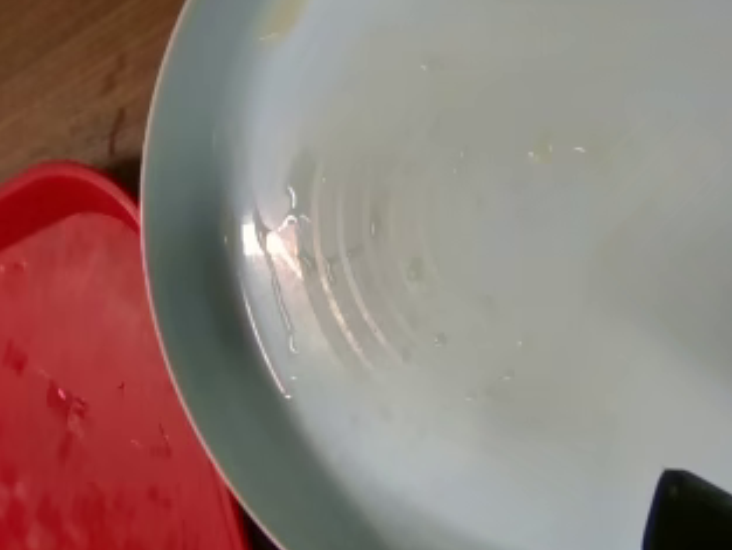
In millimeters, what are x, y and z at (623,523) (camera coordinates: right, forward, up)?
(53, 169, -52)

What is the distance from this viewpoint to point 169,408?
22.2 cm

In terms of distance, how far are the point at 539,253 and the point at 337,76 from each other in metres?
0.06

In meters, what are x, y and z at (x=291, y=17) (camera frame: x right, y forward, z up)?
(-0.019, 0.183, 0.063)

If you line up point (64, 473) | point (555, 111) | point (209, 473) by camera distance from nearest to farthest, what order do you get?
point (555, 111) → point (209, 473) → point (64, 473)

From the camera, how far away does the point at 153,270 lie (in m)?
0.19

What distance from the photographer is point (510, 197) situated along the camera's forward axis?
0.17 meters

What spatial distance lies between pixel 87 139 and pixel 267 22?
0.09 m

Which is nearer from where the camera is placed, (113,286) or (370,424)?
(370,424)

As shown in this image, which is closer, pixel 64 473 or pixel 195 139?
pixel 195 139

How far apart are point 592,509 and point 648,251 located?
0.06 meters

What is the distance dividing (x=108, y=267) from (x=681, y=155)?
0.16 m

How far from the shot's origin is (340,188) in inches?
7.50

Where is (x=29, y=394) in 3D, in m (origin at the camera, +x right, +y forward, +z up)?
(-0.114, 0.249, -0.041)

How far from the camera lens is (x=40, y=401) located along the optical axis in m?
0.25

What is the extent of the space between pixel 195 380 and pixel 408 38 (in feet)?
0.32

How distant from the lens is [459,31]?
0.17 meters

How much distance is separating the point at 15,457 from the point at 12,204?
8.8cm

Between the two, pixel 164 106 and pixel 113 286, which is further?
pixel 113 286

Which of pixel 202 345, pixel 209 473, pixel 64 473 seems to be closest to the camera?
pixel 202 345

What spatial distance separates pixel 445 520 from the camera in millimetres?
184

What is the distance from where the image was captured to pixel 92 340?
23.5 cm

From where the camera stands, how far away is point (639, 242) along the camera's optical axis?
0.17 metres
